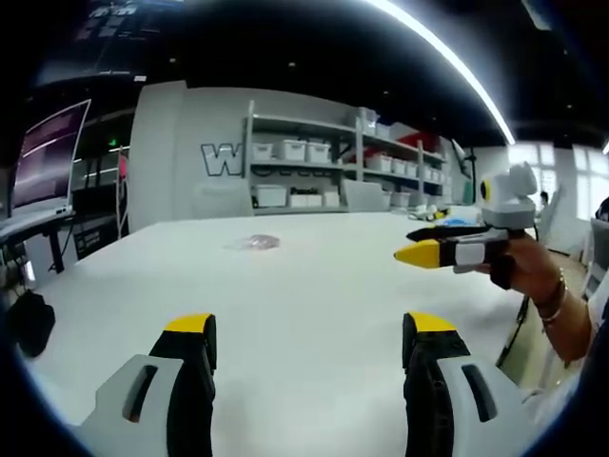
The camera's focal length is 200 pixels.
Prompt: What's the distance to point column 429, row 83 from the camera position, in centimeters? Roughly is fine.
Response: 222 centimeters.

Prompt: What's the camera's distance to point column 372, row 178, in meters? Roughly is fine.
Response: 3.28 meters.

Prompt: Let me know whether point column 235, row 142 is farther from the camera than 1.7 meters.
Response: Yes.

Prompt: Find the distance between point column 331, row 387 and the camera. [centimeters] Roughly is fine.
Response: 11 centimeters.

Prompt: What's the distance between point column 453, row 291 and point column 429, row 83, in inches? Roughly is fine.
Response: 144 inches.

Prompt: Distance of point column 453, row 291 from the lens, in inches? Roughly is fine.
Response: 9 inches.

